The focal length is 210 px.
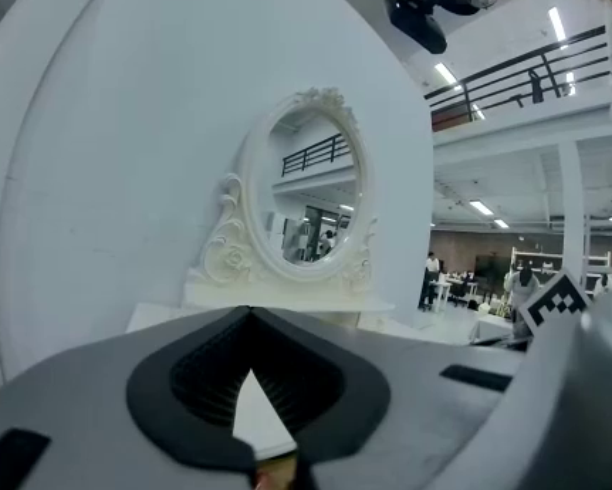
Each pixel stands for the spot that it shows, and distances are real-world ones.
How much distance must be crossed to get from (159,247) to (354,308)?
2.074 ft

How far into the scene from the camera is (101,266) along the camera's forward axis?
1.416ft

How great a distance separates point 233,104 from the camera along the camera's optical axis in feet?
1.85

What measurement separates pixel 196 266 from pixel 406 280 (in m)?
1.04

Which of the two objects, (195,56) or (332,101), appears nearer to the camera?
(195,56)

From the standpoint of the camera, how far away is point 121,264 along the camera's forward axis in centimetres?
46.3

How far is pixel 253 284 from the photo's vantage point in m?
0.65

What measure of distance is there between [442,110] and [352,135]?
3.50 m

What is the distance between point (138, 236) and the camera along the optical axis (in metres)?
0.48

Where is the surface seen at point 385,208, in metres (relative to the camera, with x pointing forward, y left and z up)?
(0.992, -0.370, 0.161)

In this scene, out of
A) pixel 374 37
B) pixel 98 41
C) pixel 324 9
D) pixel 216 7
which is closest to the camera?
pixel 98 41

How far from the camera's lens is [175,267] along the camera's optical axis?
549 millimetres

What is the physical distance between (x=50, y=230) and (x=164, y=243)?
34.8cm

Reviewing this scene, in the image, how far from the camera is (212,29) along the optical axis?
47.0 cm

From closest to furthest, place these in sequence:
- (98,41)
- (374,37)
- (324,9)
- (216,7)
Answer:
1. (98,41)
2. (216,7)
3. (324,9)
4. (374,37)

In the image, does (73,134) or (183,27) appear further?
(183,27)

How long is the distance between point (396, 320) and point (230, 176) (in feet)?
3.60

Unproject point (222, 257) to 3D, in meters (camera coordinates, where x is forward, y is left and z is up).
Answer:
(0.573, 0.231, -0.041)

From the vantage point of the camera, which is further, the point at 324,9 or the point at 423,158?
the point at 423,158

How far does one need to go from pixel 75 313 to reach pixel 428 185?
5.560 ft

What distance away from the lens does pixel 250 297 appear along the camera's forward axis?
594 mm

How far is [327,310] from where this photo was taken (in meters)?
0.66

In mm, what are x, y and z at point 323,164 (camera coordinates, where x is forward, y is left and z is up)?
(793, -74, 305)
